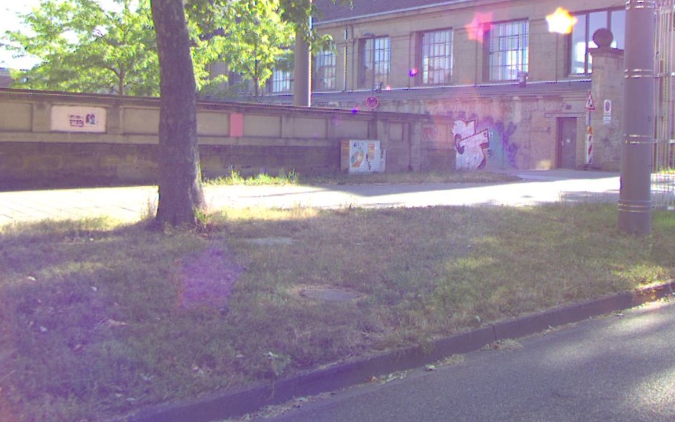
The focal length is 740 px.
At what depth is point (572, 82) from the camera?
30814 mm

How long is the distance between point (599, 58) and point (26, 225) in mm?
24651

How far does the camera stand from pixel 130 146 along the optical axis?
577 inches

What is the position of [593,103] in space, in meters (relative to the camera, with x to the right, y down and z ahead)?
(9.56, -3.91, 28.09)

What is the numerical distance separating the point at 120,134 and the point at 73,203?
3.93m

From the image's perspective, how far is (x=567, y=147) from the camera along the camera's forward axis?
3000 centimetres

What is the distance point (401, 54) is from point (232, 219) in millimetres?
33025

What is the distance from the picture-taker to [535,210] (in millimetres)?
12706

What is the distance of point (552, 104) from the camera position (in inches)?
1182

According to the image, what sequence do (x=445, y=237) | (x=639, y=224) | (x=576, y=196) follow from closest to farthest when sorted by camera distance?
(x=445, y=237) → (x=639, y=224) → (x=576, y=196)

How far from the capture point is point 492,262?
7.89 metres

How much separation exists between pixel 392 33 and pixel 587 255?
112 feet

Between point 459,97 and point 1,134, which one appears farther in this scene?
point 459,97

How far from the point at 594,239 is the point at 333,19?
36338 mm

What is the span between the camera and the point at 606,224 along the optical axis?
38.4ft

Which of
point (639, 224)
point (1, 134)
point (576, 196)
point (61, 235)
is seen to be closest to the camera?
point (61, 235)

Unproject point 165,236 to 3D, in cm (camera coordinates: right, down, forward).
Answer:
(-197, 28, 832)

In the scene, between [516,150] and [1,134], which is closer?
[1,134]

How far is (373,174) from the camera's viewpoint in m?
17.8

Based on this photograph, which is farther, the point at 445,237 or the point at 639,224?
the point at 639,224

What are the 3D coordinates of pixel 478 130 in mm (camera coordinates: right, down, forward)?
(6154, -3423, 32656)

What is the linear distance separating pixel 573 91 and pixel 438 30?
11.8 metres

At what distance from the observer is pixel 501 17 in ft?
120
